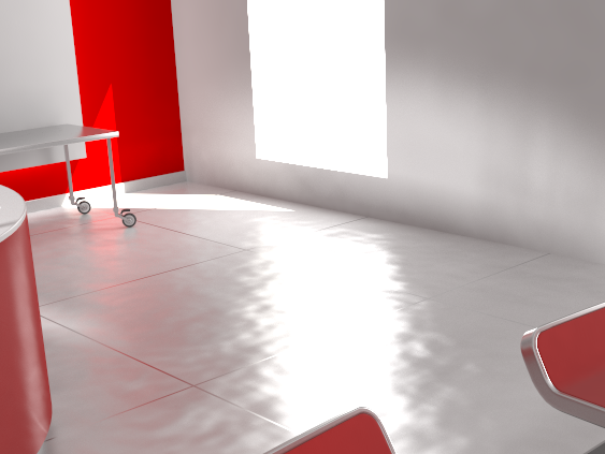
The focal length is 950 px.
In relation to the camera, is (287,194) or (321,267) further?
(287,194)

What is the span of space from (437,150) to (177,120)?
9.33 feet

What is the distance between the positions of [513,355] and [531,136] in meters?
1.87

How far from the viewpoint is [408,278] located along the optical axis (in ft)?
17.4

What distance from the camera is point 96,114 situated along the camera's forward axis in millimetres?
7652

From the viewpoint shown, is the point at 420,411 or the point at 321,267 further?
the point at 321,267

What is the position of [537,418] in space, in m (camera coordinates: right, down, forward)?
(0.88, 0.72, 3.53)

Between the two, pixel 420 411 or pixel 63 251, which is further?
pixel 63 251

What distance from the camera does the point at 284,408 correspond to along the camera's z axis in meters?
3.72

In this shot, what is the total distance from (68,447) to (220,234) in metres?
3.08

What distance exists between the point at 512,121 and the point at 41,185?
12.2ft

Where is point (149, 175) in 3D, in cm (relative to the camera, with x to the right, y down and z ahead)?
(-129, -43, 808)

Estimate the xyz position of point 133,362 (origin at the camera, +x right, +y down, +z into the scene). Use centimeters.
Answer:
(-76, 61, 426)

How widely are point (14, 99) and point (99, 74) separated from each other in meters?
0.93

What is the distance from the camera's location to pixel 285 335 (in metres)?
4.50

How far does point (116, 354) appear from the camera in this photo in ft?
14.3

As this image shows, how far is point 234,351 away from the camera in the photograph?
14.2ft

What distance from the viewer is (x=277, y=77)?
7563 millimetres

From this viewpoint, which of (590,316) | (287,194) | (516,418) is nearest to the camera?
(590,316)

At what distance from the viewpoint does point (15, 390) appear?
307cm

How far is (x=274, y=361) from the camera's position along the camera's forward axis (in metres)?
4.20

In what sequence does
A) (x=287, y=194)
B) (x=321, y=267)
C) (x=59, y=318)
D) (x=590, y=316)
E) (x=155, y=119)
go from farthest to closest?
(x=155, y=119) > (x=287, y=194) > (x=321, y=267) > (x=59, y=318) > (x=590, y=316)

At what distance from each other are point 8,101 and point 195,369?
3.48 m
